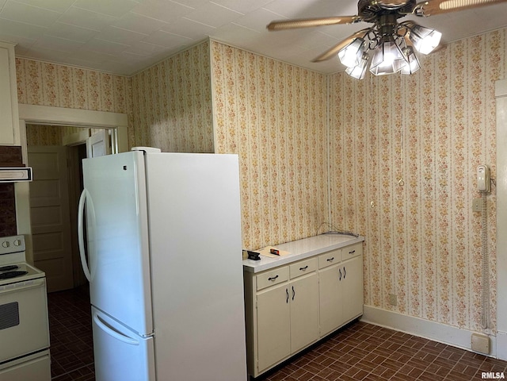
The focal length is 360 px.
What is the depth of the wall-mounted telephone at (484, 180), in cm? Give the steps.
Edges: (483, 164), (483, 193)
Real size across the view ≈ 22.7 cm
Size in the image = 193 - 164 = 29 px
Depth = focal length * real size / size in the image = 360 * 22.7 / 29 = 281.8 cm
